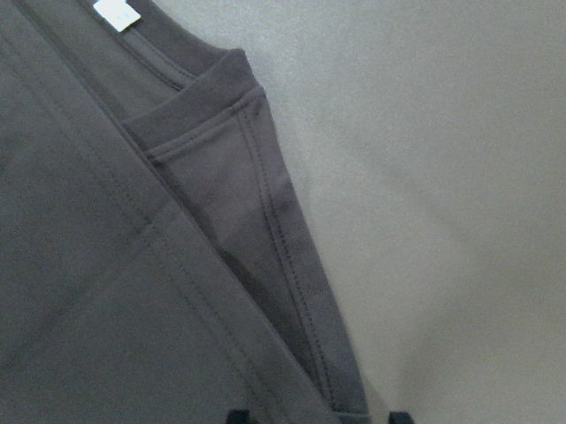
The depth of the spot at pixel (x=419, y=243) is 6.3 inches.
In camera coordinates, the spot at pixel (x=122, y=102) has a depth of 6.9 inches.
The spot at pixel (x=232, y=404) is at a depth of 6.3 inches.
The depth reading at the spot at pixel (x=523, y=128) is 6.4 inches.
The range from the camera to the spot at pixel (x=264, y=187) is 6.6 inches.
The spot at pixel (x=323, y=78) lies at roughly 6.7 inches from the camera.
